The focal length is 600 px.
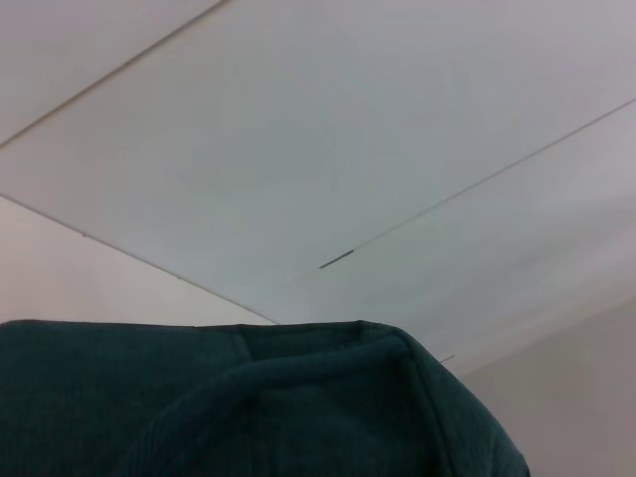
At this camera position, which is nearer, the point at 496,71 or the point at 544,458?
the point at 496,71

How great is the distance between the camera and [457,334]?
1.16 metres

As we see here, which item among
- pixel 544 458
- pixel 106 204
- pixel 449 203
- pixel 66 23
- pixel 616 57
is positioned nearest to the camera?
pixel 66 23

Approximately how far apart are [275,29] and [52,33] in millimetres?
122

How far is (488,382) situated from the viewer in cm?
158.0

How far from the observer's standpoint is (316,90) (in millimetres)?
416

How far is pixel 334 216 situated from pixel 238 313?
17.7 centimetres

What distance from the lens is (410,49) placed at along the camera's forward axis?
41.3 centimetres

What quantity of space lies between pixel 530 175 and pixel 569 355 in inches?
40.52

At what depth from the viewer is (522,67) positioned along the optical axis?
1.567 feet

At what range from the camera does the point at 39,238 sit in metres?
0.41

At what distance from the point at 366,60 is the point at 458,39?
0.228 feet

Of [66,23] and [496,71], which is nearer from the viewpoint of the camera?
[66,23]

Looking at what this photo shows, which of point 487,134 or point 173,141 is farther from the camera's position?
point 487,134

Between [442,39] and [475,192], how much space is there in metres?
0.26

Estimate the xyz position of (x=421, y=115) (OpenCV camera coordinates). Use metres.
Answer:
(0.088, -0.101, 0.487)

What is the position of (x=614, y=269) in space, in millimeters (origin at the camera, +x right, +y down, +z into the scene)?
(575, 54, 1161)

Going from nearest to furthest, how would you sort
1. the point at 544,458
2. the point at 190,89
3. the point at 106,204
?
the point at 190,89
the point at 106,204
the point at 544,458

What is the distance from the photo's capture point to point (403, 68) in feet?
1.40

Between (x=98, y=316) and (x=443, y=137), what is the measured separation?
12.48 inches

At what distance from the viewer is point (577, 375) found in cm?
150.9

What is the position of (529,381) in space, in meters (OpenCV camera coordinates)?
(0.549, 0.353, 1.543)

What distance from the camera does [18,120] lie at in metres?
0.35
